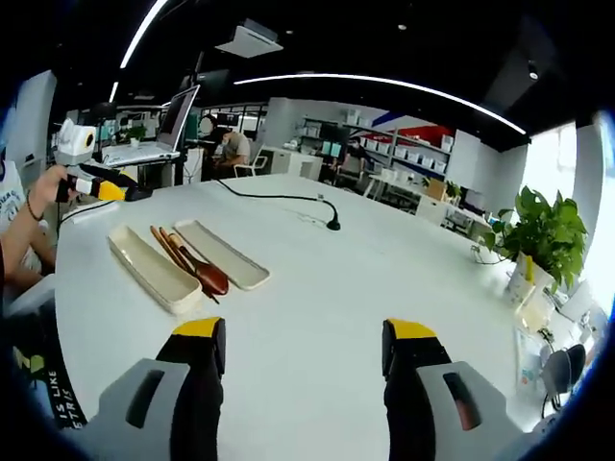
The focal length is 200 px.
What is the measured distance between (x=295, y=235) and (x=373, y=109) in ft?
16.487

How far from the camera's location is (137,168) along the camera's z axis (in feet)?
4.572

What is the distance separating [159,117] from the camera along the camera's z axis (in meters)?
3.438

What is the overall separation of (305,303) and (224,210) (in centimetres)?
34.4

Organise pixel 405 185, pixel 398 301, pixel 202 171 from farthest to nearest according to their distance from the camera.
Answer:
pixel 405 185
pixel 202 171
pixel 398 301

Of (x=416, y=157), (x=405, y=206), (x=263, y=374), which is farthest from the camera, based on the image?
(x=416, y=157)

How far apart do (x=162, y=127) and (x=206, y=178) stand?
159.2 centimetres

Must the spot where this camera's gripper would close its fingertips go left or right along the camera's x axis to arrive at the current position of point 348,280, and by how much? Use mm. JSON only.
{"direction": "right", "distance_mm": 61}

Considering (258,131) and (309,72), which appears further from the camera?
(258,131)

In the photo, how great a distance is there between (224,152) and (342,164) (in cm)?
271.3

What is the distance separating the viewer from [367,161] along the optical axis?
4376 millimetres

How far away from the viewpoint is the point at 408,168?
3.975 metres

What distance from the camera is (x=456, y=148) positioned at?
3272 mm

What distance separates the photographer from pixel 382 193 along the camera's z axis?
3745mm

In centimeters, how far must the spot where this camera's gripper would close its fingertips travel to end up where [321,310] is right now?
13.4

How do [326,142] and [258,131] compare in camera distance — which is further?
[258,131]

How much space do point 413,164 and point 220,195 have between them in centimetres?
446.2

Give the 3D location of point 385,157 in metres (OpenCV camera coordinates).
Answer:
(1.851, -1.650, 4.184)

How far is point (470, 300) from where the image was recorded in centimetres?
31.6

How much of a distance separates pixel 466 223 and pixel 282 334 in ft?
12.735

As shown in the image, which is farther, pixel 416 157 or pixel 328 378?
pixel 416 157

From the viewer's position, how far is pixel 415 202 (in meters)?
3.374

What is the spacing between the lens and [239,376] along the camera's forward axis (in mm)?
144

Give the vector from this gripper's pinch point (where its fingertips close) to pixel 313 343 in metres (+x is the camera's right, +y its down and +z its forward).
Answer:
(-0.001, 0.071, 0.073)

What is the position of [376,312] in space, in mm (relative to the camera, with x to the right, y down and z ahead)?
(103, 119, 263)

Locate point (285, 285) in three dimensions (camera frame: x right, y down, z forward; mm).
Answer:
(-27, 81, 286)

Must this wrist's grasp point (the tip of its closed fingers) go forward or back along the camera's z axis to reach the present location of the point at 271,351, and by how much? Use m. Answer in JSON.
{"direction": "forward", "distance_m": 0.053}
